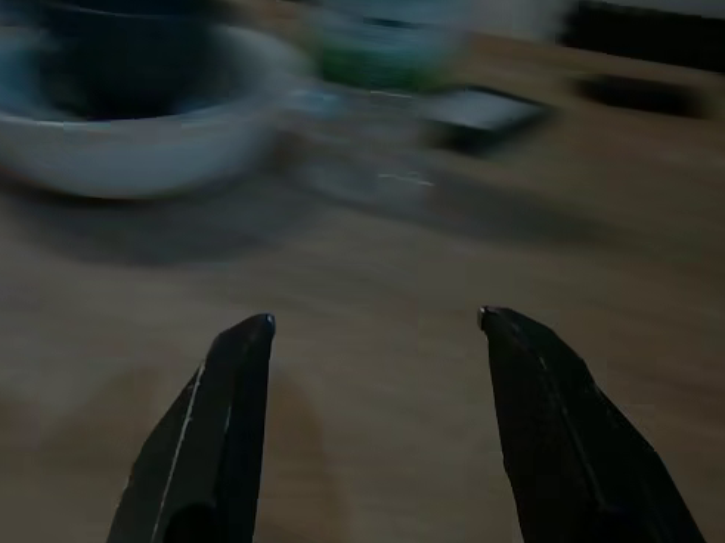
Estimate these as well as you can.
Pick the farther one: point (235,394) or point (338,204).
point (338,204)
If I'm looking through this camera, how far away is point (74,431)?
6.2 inches
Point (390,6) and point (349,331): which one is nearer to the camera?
point (349,331)
